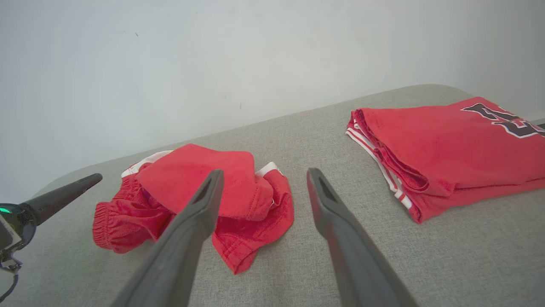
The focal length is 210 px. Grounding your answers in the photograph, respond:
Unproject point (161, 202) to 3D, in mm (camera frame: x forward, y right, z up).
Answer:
(219, -118, -35)

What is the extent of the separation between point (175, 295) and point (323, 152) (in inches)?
10.89

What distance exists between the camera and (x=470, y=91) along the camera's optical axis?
0.581 meters

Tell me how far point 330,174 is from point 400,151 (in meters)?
0.082

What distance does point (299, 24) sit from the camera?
497 millimetres

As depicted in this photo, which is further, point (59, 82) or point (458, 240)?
point (59, 82)

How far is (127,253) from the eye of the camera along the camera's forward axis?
255 millimetres

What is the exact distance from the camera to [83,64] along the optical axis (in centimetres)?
54.2

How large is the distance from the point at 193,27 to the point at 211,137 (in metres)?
0.280

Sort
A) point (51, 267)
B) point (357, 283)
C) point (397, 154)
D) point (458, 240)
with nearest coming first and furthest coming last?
1. point (357, 283)
2. point (458, 240)
3. point (397, 154)
4. point (51, 267)

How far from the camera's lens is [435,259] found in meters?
0.172

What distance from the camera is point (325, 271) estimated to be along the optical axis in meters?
0.185

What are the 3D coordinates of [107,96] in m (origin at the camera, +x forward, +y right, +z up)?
(0.592, -0.481, 0.210)

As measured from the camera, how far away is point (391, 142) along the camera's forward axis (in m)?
0.248

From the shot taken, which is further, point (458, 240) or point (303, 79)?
point (303, 79)

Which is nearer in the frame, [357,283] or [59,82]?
[357,283]

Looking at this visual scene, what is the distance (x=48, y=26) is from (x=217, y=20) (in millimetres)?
440

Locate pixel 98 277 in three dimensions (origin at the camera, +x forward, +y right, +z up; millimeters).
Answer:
(240, -209, -131)

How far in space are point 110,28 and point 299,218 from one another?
0.646 meters

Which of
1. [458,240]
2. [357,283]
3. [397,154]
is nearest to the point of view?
[357,283]

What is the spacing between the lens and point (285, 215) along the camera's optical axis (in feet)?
0.753

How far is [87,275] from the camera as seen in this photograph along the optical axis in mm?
247

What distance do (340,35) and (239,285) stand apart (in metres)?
0.576
